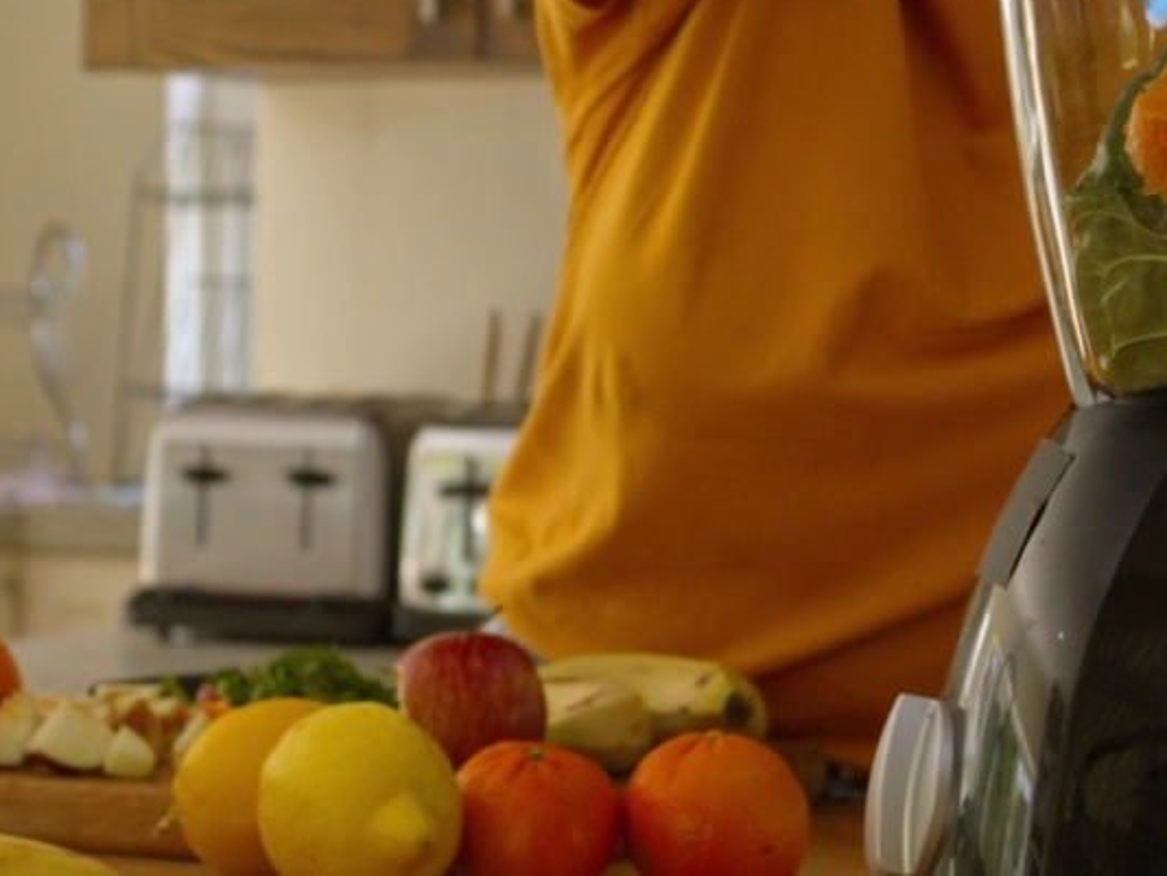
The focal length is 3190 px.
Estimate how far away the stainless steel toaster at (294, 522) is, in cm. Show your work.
Edges: (141, 522), (399, 522)
Physical size ~ 21.9 cm
Apparent size = 399 - 141 = 258 px
Distance from the camera = focal length * physical size / apparent size = 3190 * 21.9 / 258 = 270.8 cm
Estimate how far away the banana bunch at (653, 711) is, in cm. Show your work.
Edges: (547, 723), (764, 699)
Physical size ~ 8.0 cm
Apparent size = sqrt((764 - 547)**2 + (723 - 699)**2) = 218 px
Distance from the camera = focal length * physical size / apparent size = 3190 * 8.0 / 218 = 117.1 cm
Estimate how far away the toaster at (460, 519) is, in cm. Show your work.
Edges: (463, 424), (432, 632)
Physical size ~ 17.3 cm
Apparent size = sqrt((463 - 432)**2 + (632 - 424)**2) = 210 px
Distance from the camera = focal length * physical size / apparent size = 3190 * 17.3 / 210 = 262.8 cm
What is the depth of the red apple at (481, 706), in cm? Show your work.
Edges: (397, 698), (546, 698)
Physical size ~ 5.2 cm
Apparent size = 546 - 397 = 149 px
Distance from the camera = focal length * physical size / apparent size = 3190 * 5.2 / 149 = 111.3 cm
